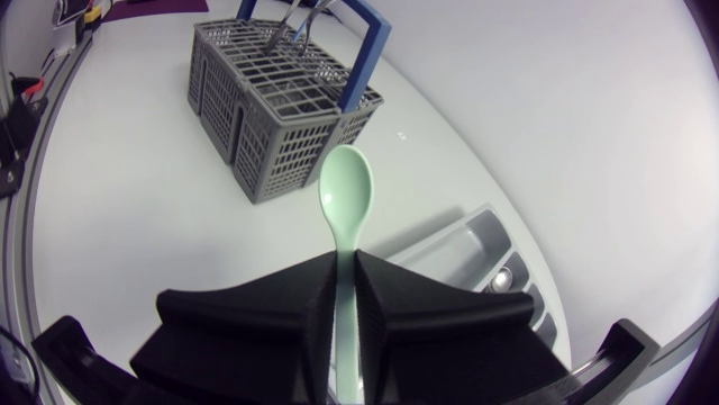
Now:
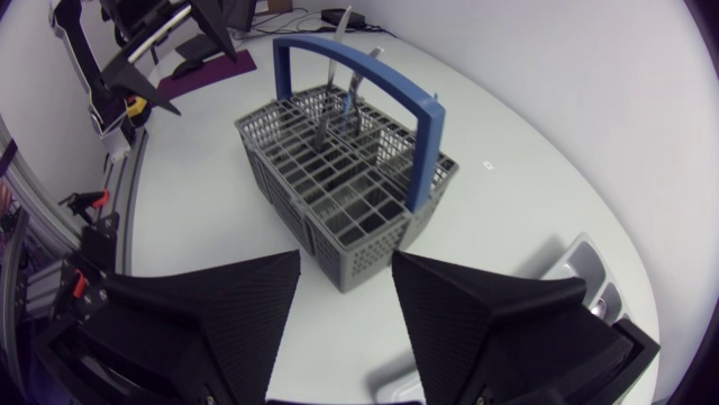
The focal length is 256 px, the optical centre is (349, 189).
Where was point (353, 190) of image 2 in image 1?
[293, 84]
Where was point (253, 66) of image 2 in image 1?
[206, 9]
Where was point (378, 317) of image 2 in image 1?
[286, 232]
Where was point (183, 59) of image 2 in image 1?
out of view
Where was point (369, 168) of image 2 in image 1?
[308, 75]
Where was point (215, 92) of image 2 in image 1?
[165, 21]
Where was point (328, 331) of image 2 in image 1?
[234, 237]
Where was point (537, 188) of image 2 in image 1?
[445, 166]
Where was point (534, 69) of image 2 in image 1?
[462, 74]
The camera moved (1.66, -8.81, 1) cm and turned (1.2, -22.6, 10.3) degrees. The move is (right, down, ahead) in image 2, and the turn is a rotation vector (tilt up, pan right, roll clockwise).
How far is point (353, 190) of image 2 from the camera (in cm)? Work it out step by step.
Same point in image 1: (293, 84)
Lens distortion: too large to triangulate
Depth ≈ 21.2 cm
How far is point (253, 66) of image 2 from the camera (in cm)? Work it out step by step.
Same point in image 1: (206, 9)
Lens distortion: too large to triangulate
Depth ≈ 66.7 cm
